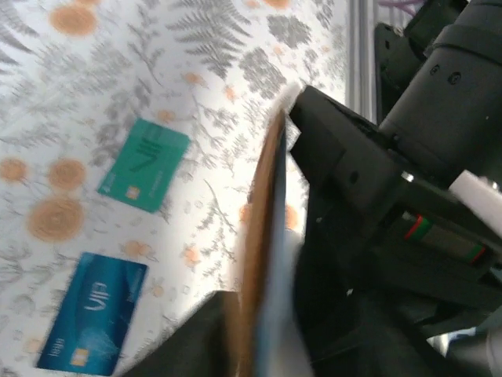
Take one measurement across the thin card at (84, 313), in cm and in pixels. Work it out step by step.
Real size: about 5.3 cm
Opposite edges: (60, 305), (128, 328)
Apparent size = sqrt((128 - 60)^2 + (328 - 305)^2) = 72 px
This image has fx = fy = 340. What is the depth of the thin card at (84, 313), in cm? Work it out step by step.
Depth = focal length * real size / apparent size = 340 * 5.3 / 72 = 25.0 cm
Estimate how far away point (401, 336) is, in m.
0.07
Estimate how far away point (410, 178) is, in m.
0.07
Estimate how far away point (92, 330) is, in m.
0.26
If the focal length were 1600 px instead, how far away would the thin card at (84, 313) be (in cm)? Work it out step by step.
Depth = focal length * real size / apparent size = 1600 * 5.3 / 72 = 117.8 cm
